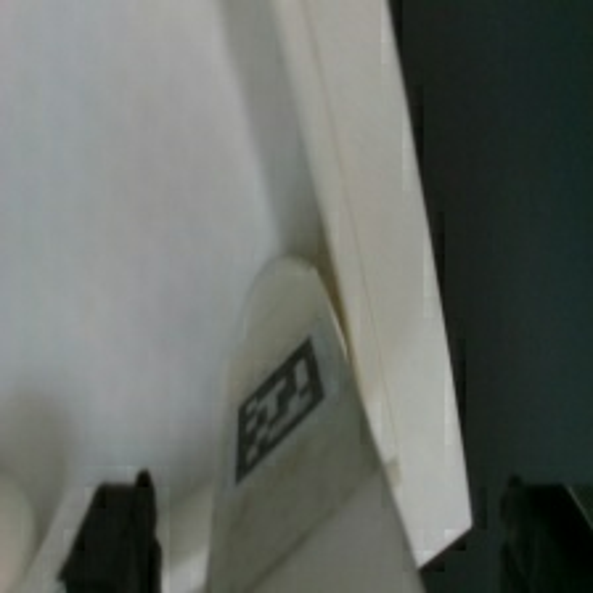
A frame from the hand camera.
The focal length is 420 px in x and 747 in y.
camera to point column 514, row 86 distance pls The camera is 148 millimeters from point column 514, row 86.
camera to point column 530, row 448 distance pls The camera is 173 millimeters from point column 530, row 448.
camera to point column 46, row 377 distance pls The camera is 143 millimeters from point column 46, row 377.
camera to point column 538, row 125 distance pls The camera is 152 millimeters from point column 538, row 125.
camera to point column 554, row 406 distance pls The camera is 171 millimeters from point column 554, row 406.
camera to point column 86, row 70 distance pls The camera is 130 millimeters from point column 86, row 70.
